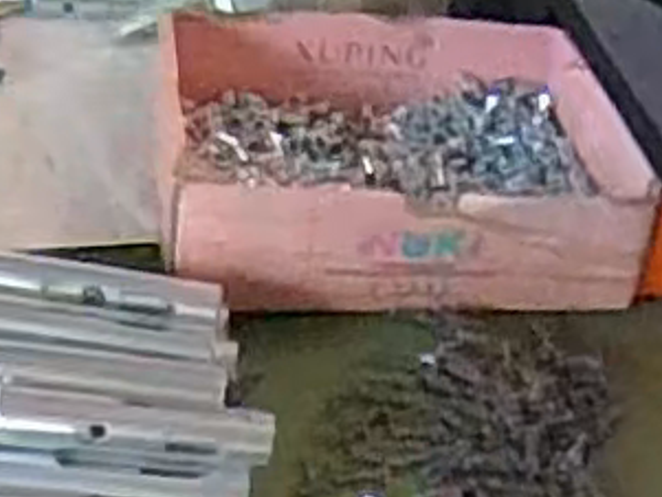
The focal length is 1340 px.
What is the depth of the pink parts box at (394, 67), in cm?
51.6
